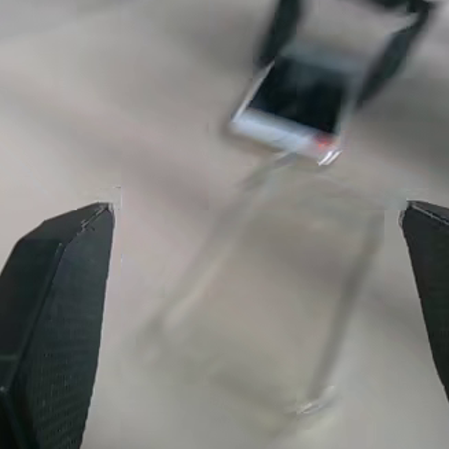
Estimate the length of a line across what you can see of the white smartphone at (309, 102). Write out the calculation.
Actual span ~ 5.6 cm
Endpoints: (255, 83), (349, 116)
Span in the image = sqrt((349 - 255)**2 + (116 - 83)**2) = 100 px
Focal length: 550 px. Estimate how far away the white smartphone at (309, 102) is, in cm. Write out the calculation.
Depth = focal length * actual span / span in the image = 550 * 5.6 / 100 = 30.8 cm
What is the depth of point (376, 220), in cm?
24.0
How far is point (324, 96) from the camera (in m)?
0.312
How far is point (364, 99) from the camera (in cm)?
31.5
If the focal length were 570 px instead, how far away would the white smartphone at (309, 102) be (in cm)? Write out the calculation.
Depth = focal length * actual span / span in the image = 570 * 5.6 / 100 = 31.9 cm
